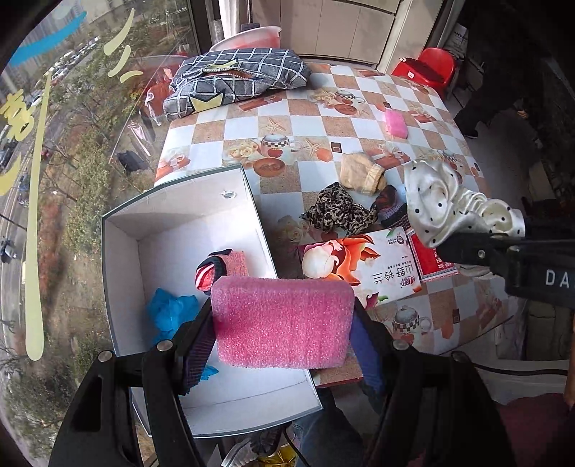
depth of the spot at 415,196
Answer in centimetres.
It's 10.2 cm away.
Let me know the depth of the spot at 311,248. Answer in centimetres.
About 25.4 cm.
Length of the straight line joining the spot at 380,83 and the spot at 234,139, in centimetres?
They're about 45.6 cm apart.
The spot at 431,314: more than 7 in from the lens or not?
Yes.
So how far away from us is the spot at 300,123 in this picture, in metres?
0.390 m from the camera.
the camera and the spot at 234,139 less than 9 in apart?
No.
